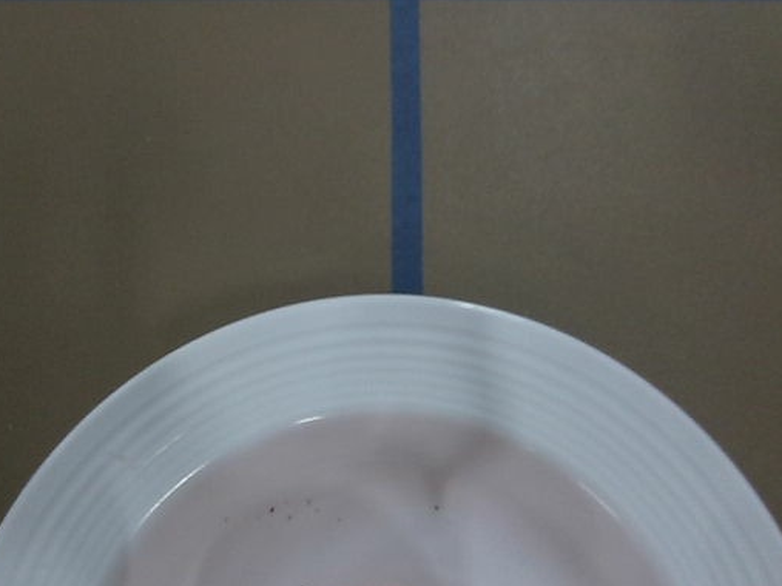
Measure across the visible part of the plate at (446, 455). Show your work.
True size ≈ 19.2 cm
Edge pixels: (19, 498), (756, 498)
Size in pixels = 756 − 19 = 737 px
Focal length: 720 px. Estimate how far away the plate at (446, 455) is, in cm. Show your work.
Depth = focal length × true size ÷ size in pixels = 720 × 19.2 ÷ 737 = 18.8 cm
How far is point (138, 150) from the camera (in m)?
0.238
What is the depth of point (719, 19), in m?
0.246
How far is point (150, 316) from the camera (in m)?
0.226
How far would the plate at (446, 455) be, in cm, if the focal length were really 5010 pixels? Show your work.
Depth = focal length × true size ÷ size in pixels = 5010 × 19.2 ÷ 737 = 130.5 cm
